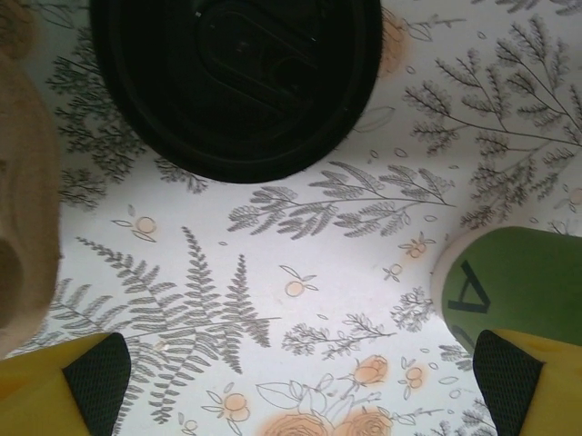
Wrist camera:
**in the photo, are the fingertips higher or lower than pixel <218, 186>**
The fingertips are lower in the photo.

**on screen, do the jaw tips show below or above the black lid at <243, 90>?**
The jaw tips appear below the black lid at <243, 90> in the image.

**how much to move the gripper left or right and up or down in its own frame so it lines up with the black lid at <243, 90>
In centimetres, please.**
The gripper should go 2.1 cm to the left and 5.7 cm up.

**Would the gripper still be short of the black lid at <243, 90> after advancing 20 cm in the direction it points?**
No

